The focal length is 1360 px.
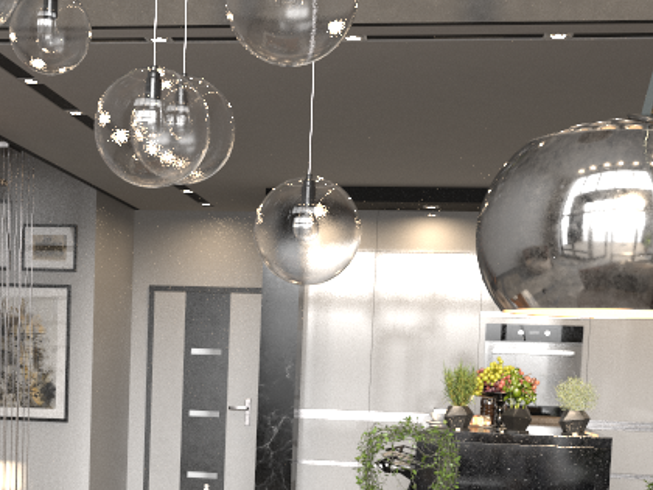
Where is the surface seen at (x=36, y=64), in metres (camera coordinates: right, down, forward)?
(-0.66, -0.40, 3.16)

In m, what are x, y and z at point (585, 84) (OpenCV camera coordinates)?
(1.07, -0.64, 6.06)

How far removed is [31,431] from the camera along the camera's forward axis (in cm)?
975

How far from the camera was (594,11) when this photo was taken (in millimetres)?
5024

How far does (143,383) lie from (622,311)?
369 inches

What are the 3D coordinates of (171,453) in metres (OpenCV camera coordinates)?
(-1.24, 1.66, 10.82)

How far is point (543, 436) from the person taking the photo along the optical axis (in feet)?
21.2

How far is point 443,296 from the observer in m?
9.70

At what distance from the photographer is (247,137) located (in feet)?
24.7

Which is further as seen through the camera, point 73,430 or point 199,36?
point 73,430

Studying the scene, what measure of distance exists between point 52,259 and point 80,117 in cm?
295

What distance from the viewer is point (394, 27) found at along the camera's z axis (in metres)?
5.15

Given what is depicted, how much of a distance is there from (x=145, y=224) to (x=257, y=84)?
5023mm

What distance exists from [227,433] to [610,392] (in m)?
3.03

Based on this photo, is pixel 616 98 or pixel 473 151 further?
pixel 473 151

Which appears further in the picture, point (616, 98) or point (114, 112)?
point (616, 98)

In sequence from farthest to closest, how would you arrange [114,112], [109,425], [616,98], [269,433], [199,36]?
[109,425] → [269,433] → [616,98] → [199,36] → [114,112]

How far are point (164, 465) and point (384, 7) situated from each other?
6.46 m

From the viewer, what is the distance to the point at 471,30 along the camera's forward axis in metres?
5.18

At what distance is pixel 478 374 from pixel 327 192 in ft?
13.5

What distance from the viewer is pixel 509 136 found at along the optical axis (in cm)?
734

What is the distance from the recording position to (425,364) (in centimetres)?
967

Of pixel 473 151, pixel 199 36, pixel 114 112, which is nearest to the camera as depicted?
pixel 114 112
